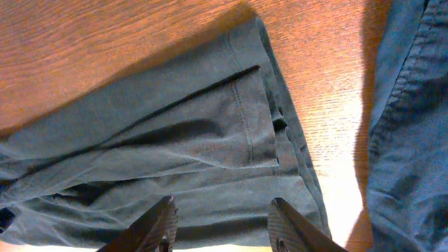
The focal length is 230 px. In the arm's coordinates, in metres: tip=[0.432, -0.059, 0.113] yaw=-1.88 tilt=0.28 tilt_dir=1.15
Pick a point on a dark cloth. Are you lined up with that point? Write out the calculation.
Dark cloth: pixel (408, 144)
Spot straight below the gripper: (256, 121)
Offset right in the image: about 0.104 m
Offset up in the image: about -0.001 m
Image right, in the arm's axes = (cos(yaw), sin(yaw)) = (cos(-1.88), sin(-1.88)) = (-0.304, -0.953)
Image up, in the arm's axes = (-sin(yaw), cos(yaw)) = (0.953, -0.304)
Move = offset right * image right + offset up * image up = 0.104 * (-0.304, -0.953) + (-0.001) * (0.953, -0.304) = (-0.033, -0.099) m
New position = tip + move = (0.432, -0.059) + (-0.033, -0.099) = (0.399, -0.158) m
Length of the move = sqrt((-0.033)^2 + (-0.099)^2) = 0.104 m
Lined up (within 0.02 m)? 0.104 >= 0.02, so no
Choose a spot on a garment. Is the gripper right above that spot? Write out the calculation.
Garment: pixel (187, 133)
Spot straight below the gripper: (256, 121)
Offset right in the image: about -0.061 m
Offset up in the image: about -0.016 m
Image right, in the arm's axes = (cos(yaw), sin(yaw)) = (cos(-1.88), sin(-1.88)) = (-0.304, -0.953)
Image up, in the arm's axes = (-sin(yaw), cos(yaw)) = (0.953, -0.304)
Move = offset right * image right + offset up * image up = -0.061 * (-0.304, -0.953) + (-0.016) * (0.953, -0.304) = (0.003, 0.063) m
New position = tip + move = (0.432, -0.059) + (0.003, 0.063) = (0.435, 0.004) m
Length of the move = sqrt(0.003^2 + 0.063^2) = 0.063 m
Lined up (within 0.02 m)? 0.063 >= 0.02, so no
